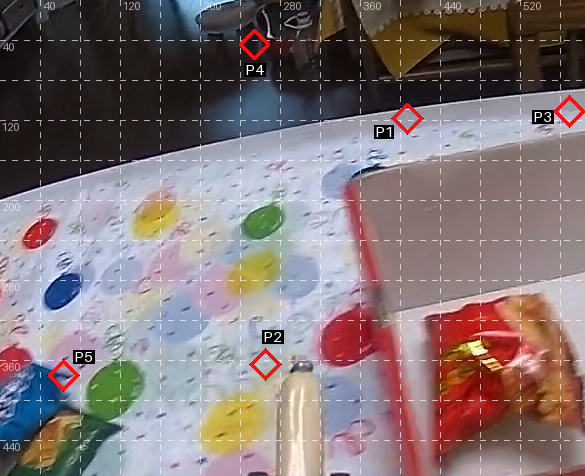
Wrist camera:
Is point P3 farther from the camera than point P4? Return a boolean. False
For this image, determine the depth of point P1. ~0.669m
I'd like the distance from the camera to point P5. ~0.484m
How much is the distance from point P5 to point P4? ~2.735m
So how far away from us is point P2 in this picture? ~0.449m
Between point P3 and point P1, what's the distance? ~0.163m
